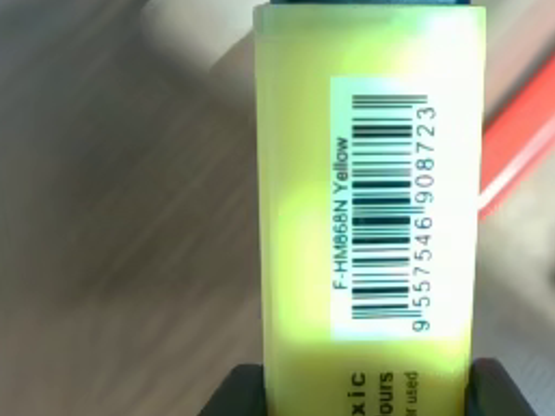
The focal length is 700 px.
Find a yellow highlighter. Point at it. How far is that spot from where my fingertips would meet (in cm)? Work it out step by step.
Where the fingertips would meet: at (346, 404), depth ≈ 9.5 cm
Yellow highlighter: at (370, 24), depth ≈ 7.4 cm
Ahead = object depth − fingertip depth = 7.4 − 9.5 = -2.1 cm
Right of the fingertips ≈ 0.3 cm
Down from the fingertips ≈ -4.8 cm
Distance = √(ahead² + right² + down²) = √((-2.1)² + 0.3² + (-4.8)²) = 5.2 cm
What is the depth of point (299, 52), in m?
0.074
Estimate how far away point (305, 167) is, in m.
0.076
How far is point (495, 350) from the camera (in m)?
0.277
